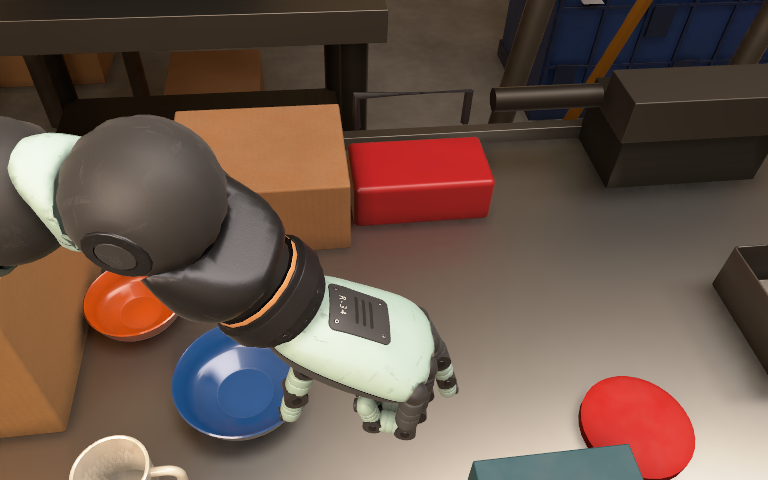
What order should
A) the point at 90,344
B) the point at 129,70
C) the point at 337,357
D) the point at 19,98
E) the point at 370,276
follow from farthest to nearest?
the point at 19,98 > the point at 129,70 > the point at 370,276 > the point at 90,344 > the point at 337,357

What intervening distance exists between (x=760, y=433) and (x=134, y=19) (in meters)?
1.353

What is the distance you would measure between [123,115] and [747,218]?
6.428ft

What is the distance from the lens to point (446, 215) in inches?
44.58

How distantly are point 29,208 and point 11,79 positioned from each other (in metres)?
2.948

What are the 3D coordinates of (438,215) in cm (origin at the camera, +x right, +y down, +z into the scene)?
(9.5, -4.2, 113.0)

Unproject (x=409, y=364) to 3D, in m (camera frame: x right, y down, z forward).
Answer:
(0.015, 0.072, 0.377)

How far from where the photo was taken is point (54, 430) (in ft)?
2.767

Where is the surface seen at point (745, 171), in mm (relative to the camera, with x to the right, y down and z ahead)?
(688, -130, 1239)

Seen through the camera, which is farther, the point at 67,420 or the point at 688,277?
the point at 688,277

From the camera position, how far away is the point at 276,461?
835 millimetres

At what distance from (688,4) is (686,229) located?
5.589 feet

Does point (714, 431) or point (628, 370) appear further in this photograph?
point (628, 370)

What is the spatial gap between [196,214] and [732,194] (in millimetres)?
1195

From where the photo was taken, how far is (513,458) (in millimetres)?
712

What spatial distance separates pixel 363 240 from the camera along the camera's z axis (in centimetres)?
110.9

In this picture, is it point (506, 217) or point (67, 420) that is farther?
point (506, 217)

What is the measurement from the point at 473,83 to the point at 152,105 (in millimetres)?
1412

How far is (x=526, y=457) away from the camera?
2.342 ft

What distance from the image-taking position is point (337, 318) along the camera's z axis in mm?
363

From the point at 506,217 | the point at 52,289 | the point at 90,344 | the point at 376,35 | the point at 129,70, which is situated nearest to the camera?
the point at 52,289

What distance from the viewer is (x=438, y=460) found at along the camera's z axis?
0.844 m

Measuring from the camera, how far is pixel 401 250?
1097 mm
